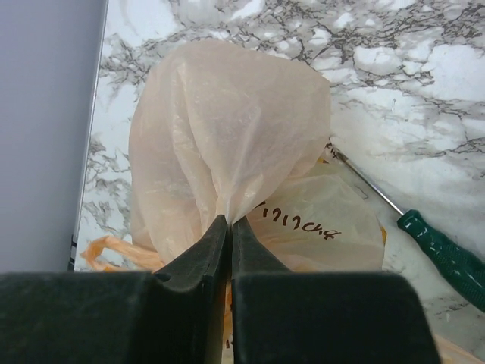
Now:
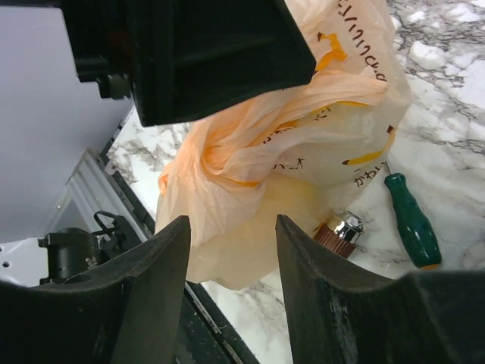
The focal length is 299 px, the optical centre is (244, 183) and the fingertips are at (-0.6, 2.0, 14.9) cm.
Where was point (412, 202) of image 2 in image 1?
[446, 241]
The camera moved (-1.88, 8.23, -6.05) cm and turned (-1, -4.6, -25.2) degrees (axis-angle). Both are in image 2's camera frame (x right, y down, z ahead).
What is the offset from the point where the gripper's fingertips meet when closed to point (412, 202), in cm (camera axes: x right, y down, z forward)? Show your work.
Same point in image 1: (446, 241)
Lens distortion: small
Corrected for the turn = (446, 241) rotated by (1, 4.6, 25.2) degrees = (435, 328)
Parallax in y = 328 - 202 = 126 px
Pixels from centre = 328 - 183 = 145 px
Depth = (focal length * move down - pixels from centre * move ahead) / parallax = (299 * 8.23 - 145 * (-6.05)) / 126 = (2460.77 - (-877.25)) / 126 = 3338.02 / 126 = 26.5 cm
Right of the camera ~ 15.1 cm
Down from the camera ~ 1.7 cm
Offset = (right, down, depth) - fingertips = (15.1, 1.7, 26.5) - (-0.6, 2.0, 14.9) = (15.7, -0.3, 11.6) cm
If I closed now, would that point be between the fingertips? no
